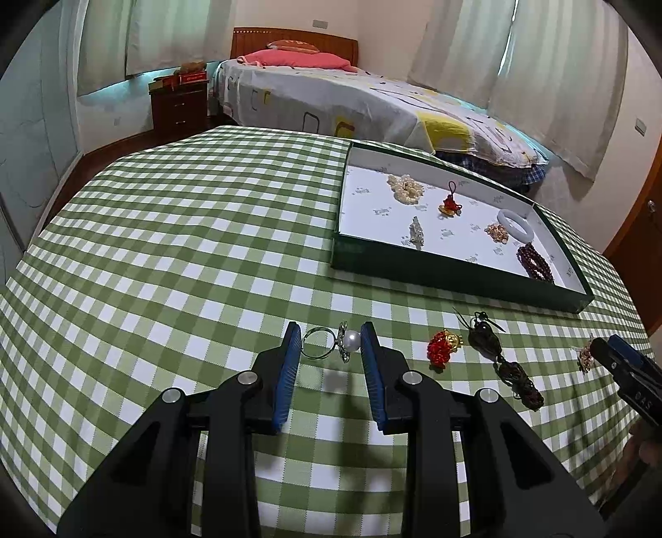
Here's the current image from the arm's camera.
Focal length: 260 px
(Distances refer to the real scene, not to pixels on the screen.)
[INFO] measured distance the spot at pixel [383, 214] to the spot at pixel [510, 267]: 16 centimeters.
[INFO] the spot at pixel [214, 89] camera depth: 156 centimeters.
[INFO] real distance the spot at pixel [414, 238] to the spot at pixel [377, 231]: 4 centimeters.
